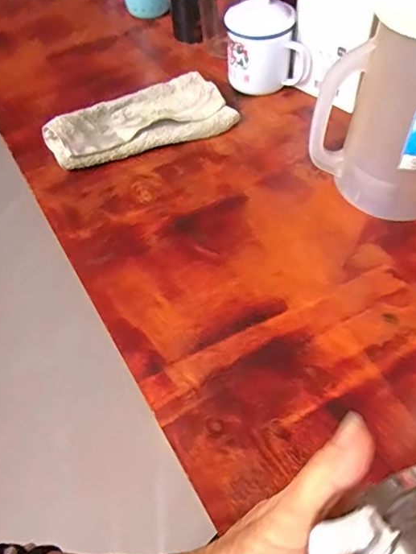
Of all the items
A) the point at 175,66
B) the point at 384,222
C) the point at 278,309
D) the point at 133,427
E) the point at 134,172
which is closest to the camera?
the point at 278,309

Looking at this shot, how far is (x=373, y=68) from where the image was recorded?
0.475 meters

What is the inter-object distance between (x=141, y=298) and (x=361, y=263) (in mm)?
236

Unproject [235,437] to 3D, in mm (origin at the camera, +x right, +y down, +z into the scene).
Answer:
(23, 139, 422)

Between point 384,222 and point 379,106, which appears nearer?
point 379,106

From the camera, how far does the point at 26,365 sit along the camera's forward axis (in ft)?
3.720

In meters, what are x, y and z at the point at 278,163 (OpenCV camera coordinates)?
(0.091, -0.146, 0.624)

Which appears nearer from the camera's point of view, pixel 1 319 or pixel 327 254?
pixel 327 254

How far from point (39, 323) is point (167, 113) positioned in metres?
0.674

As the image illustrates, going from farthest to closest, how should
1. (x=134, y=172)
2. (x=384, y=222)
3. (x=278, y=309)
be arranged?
(x=134, y=172)
(x=384, y=222)
(x=278, y=309)

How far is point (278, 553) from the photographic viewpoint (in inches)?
8.49

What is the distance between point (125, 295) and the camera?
1.704 ft

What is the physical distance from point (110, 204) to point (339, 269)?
285mm

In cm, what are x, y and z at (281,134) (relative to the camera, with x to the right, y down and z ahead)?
(10.0, -19.4, 66.4)

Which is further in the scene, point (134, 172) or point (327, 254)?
point (134, 172)

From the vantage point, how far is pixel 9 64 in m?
0.806

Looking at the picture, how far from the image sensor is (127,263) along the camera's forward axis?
0.545 meters

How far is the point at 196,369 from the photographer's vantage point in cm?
45.8

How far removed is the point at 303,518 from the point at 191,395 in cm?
23.2

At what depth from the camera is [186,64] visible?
799 mm

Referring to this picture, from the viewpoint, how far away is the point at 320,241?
0.540 metres

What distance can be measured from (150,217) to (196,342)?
0.183 metres

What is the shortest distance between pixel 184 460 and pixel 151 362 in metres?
0.096
